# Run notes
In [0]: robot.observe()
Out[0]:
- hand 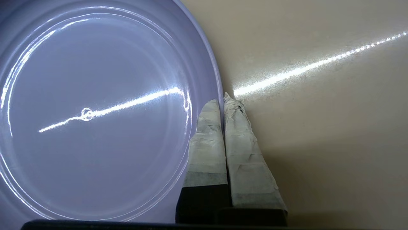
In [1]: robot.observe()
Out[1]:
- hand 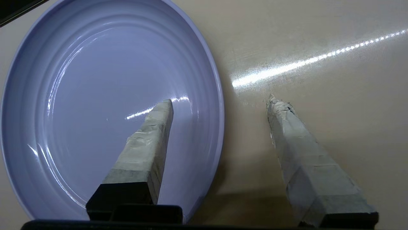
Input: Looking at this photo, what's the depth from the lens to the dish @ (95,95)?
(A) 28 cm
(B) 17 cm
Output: B
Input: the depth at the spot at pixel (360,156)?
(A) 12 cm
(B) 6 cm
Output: A
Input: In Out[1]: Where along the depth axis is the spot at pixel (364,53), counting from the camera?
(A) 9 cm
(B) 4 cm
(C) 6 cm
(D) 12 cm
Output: D
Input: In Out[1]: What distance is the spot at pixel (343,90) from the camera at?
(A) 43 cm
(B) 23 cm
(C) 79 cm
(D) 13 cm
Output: D
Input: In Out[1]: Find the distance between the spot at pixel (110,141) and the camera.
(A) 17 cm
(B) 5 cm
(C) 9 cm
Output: A
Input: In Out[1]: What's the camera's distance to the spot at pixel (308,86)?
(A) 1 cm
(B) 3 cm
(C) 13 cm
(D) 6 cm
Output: C
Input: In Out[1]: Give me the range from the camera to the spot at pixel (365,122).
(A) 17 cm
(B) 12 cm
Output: B
